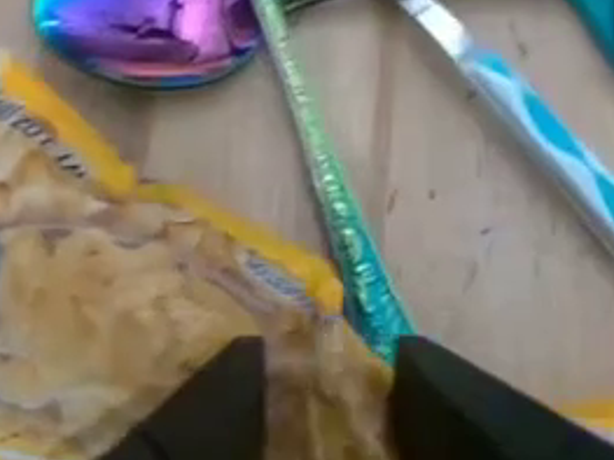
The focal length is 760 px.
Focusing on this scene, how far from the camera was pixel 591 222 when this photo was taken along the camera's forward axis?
14.4 cm

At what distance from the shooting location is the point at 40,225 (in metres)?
0.104

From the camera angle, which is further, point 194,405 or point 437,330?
point 437,330

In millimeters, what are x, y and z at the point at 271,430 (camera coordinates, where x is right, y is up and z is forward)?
(-5, -26, 96)

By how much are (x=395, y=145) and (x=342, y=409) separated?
0.205 ft

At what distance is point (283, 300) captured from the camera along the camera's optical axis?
10.4cm

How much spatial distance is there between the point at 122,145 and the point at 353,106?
0.045m

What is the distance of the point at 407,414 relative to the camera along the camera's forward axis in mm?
96

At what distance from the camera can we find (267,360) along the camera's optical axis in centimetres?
9.9

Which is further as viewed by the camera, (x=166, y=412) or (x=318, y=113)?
(x=318, y=113)

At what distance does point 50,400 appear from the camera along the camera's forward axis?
3.66 inches

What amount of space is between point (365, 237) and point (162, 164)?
4.1 centimetres

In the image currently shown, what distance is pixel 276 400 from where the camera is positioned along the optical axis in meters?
0.097

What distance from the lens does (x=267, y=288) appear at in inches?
4.13

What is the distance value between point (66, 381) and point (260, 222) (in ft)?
0.187

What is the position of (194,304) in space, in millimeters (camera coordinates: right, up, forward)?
(-15, -10, 99)

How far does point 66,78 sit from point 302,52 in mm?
46

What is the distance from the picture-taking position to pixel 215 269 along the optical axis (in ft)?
0.341

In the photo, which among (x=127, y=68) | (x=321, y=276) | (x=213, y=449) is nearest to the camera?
(x=213, y=449)

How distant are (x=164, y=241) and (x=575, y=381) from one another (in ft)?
0.271

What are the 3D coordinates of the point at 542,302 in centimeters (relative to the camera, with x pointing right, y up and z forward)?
(4.3, -1.4, 14.3)

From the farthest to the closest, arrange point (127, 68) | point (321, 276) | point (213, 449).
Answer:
point (127, 68) → point (321, 276) → point (213, 449)
